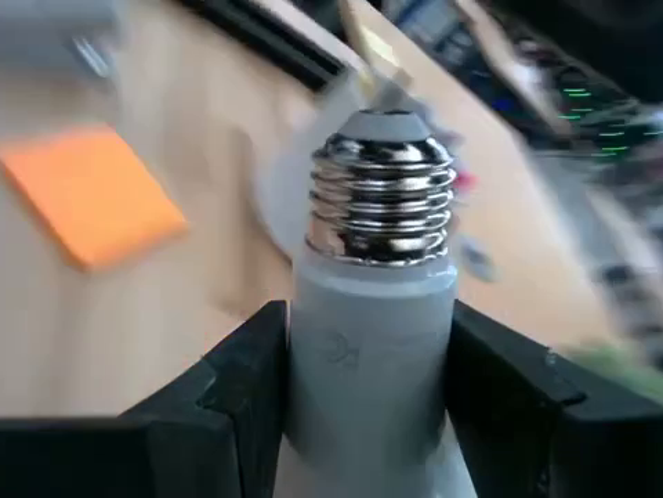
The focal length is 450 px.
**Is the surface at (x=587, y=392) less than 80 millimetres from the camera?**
Yes

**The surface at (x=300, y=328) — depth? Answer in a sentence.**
The depth at the surface at (x=300, y=328) is 87 millimetres.

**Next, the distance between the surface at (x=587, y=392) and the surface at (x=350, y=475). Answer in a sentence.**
Going straight from the surface at (x=587, y=392) to the surface at (x=350, y=475) covers 47 millimetres.

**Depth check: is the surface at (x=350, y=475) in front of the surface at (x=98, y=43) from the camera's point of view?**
Yes

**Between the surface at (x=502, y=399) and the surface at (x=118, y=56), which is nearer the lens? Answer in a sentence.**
Between the surface at (x=118, y=56) and the surface at (x=502, y=399), the lens is nearest to the surface at (x=502, y=399).

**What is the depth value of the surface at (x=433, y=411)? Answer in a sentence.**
The depth at the surface at (x=433, y=411) is 88 millimetres.

